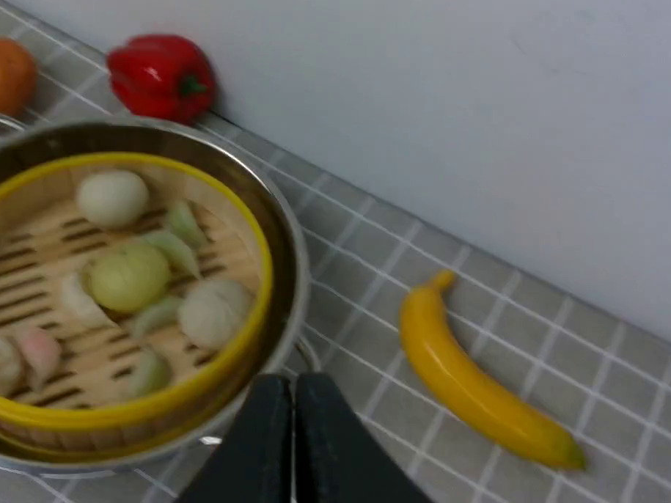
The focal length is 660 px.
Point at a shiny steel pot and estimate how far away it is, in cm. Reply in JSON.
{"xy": [141, 135], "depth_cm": 54.7}
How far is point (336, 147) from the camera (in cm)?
61.1
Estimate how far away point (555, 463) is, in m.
0.48
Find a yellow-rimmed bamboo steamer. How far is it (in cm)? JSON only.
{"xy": [20, 237], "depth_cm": 51.7}
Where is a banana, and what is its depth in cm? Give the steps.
Pixel: (477, 399)
Opposite edges: (411, 291), (535, 460)
Size in the image = √((535 - 411)² + (460 - 291)²) = 210 px
Real size ≈ 15.7 cm
Depth = focal length · real size / size in the image = 660 · 15.7 / 210 = 49.3 cm
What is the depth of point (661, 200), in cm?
46.4
